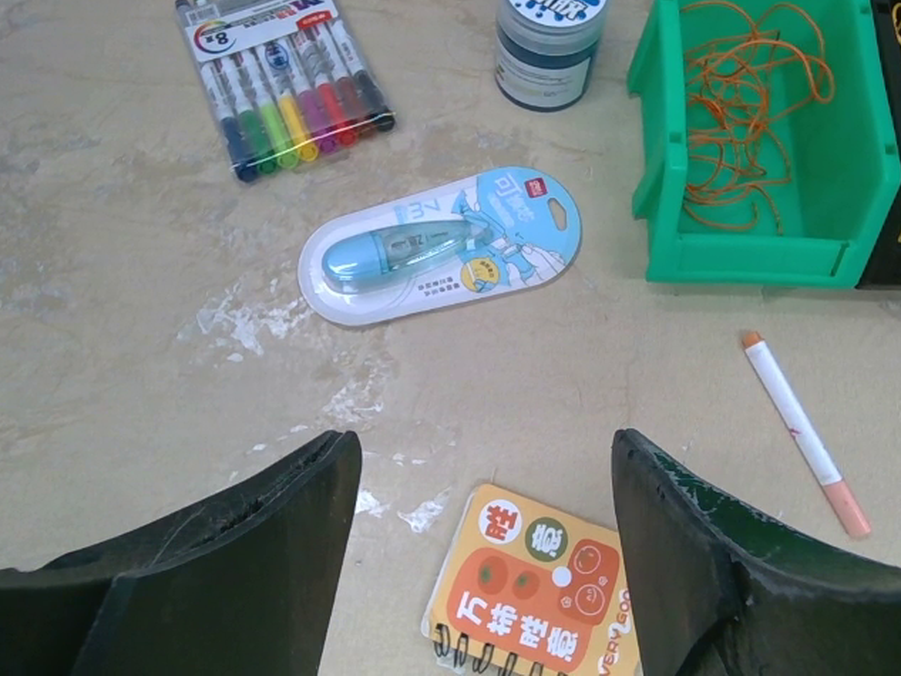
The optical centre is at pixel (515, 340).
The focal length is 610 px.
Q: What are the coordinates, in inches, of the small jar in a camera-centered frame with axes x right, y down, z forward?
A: [0.7, -6.8, 13.0]
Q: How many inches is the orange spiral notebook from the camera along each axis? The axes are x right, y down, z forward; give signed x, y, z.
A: [0.3, 5.2, 11.9]
